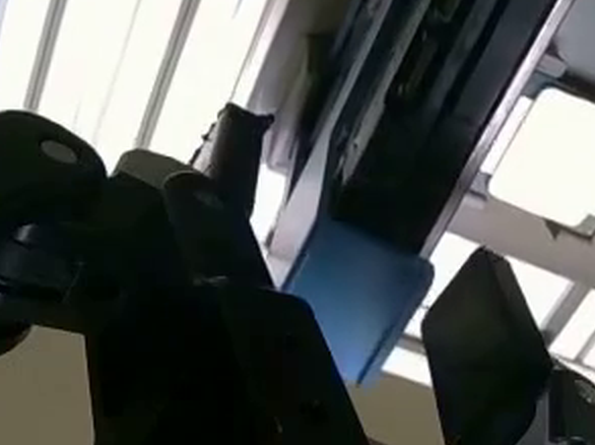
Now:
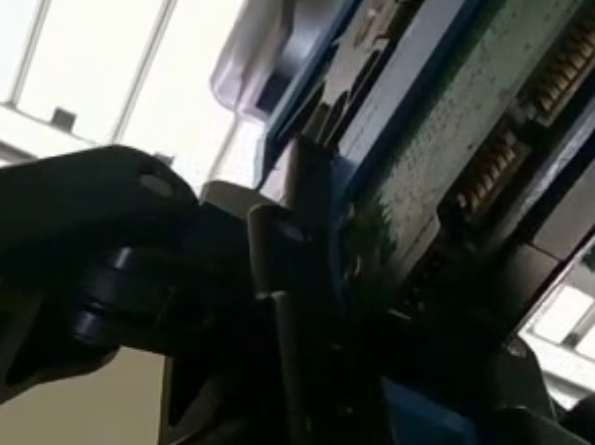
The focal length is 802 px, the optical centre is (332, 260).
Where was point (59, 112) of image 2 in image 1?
hidden
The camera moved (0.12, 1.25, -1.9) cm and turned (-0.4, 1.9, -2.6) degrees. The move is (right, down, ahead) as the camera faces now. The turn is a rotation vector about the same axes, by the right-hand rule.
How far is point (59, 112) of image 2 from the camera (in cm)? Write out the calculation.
Same point in image 1: hidden, so can't triangulate
Estimated depth ≈ 30.5 cm
